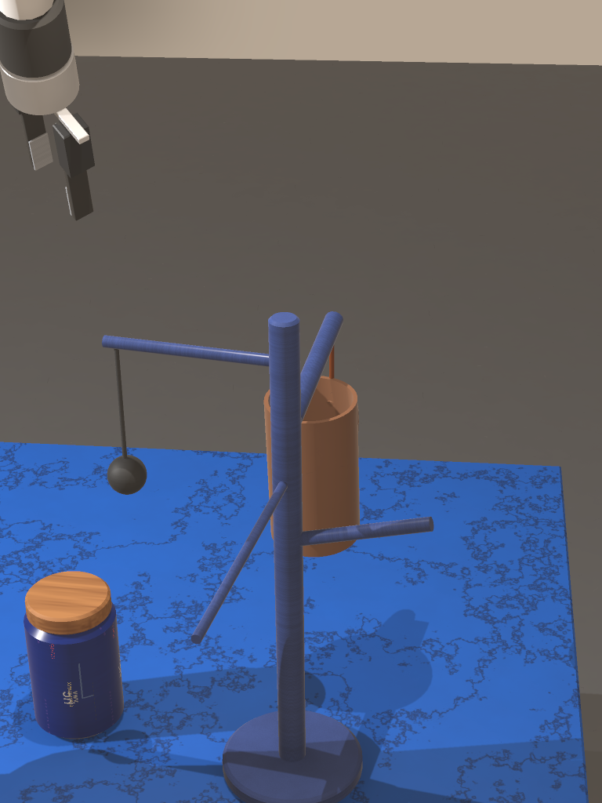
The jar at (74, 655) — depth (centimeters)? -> 110.5 cm.
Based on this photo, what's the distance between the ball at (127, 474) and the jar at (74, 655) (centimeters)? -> 16.6 cm.
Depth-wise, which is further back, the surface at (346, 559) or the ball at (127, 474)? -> The surface at (346, 559).
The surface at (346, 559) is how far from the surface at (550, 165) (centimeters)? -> 298.6 cm.
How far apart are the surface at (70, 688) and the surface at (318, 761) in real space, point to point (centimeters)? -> 18.8 cm.
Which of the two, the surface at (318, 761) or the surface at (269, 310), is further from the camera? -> The surface at (269, 310).
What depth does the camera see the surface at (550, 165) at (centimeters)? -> 416.5 cm.
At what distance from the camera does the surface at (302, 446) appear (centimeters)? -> 105.3 cm.
